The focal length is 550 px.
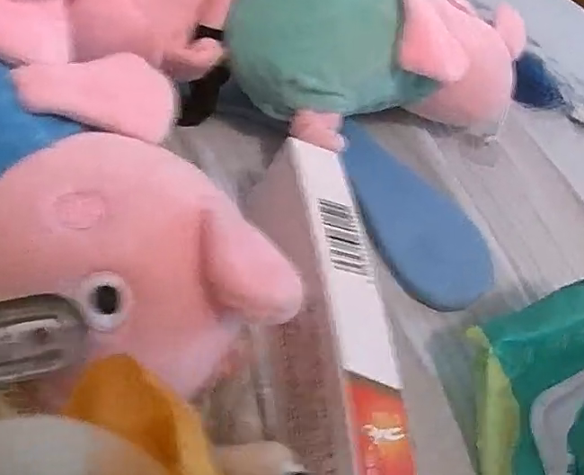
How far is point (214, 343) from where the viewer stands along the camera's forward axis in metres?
0.148

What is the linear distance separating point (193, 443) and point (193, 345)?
0.051 meters

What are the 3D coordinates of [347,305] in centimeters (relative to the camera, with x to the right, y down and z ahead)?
(1.8, 2.1, 17.6)

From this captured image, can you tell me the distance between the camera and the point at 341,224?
20.0 centimetres

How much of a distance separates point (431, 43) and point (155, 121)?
0.140 m

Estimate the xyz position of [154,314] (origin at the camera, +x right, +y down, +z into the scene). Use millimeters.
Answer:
(-35, 19, 136)

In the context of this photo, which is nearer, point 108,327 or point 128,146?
point 108,327

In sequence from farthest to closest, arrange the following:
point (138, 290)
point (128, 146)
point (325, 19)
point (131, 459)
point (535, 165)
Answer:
1. point (535, 165)
2. point (325, 19)
3. point (128, 146)
4. point (138, 290)
5. point (131, 459)

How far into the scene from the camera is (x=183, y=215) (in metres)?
0.151

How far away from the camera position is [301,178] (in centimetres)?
20.6

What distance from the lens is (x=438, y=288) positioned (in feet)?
0.782

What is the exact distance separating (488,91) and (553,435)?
0.596 feet

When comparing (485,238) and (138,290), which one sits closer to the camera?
(138,290)

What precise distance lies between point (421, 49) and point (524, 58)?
17.2 centimetres

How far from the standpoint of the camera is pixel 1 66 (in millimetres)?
157

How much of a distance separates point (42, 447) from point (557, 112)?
1.375 ft

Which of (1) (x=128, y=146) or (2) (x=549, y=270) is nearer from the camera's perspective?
(1) (x=128, y=146)

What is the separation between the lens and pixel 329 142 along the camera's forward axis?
24.0cm

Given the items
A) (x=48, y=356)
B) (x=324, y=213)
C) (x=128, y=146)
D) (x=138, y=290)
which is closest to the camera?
(x=48, y=356)

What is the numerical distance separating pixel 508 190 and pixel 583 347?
0.439ft

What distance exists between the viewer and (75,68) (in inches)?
6.86

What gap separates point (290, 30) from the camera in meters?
0.237

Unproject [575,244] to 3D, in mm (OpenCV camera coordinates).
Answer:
(167, -4, 293)
